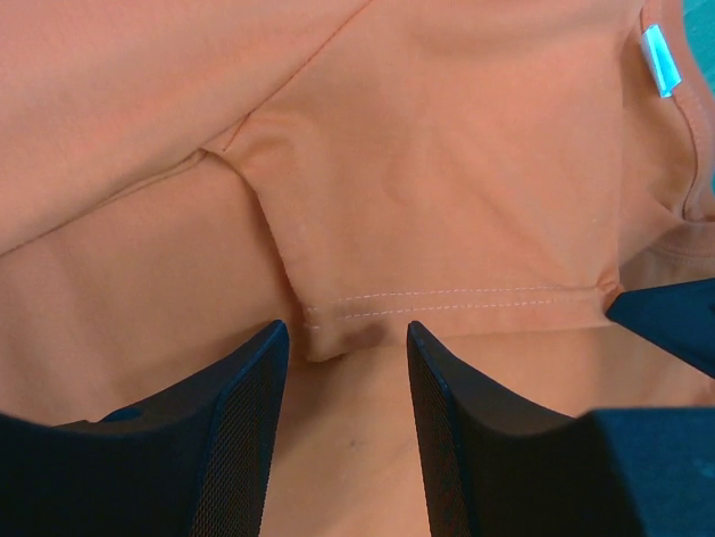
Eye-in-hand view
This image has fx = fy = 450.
Looking at the surface at (575, 297) and the surface at (287, 207), the one further back is the surface at (575, 297).
When the surface at (263, 442) and the white neck label at (658, 59) are compared by distance to the camera, the closer is the surface at (263, 442).
The real-world distance between the white neck label at (658, 59) and the surface at (158, 118) is approximately 20 cm.
